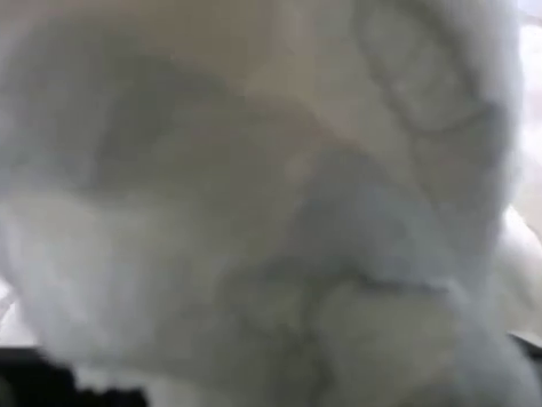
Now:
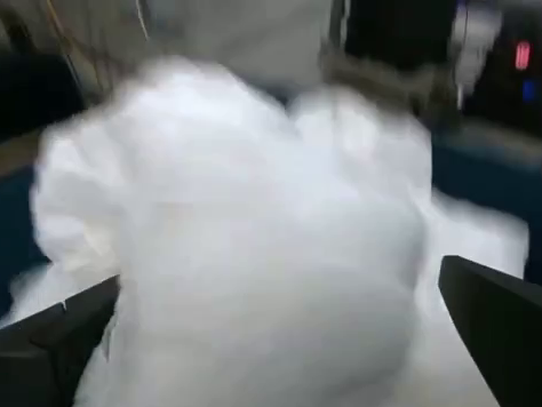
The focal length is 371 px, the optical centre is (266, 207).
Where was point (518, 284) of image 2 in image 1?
on the gripper
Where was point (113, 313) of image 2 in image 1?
on the gripper
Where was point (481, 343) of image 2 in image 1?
on the gripper
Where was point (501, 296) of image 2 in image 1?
on the gripper
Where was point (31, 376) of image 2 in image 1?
on the gripper
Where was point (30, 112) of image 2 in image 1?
out of view
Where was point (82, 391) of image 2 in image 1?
on the gripper
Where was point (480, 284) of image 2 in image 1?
on the gripper
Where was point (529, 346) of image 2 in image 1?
on the gripper
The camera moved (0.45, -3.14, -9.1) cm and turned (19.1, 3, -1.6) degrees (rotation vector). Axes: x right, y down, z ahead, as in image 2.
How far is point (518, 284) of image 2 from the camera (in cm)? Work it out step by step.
In image 1: it moves with the camera, so can't triangulate
Depth ≈ 8.4 cm
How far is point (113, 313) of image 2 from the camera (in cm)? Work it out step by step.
In image 1: it moves with the camera, so can't triangulate
Depth ≈ 7.6 cm
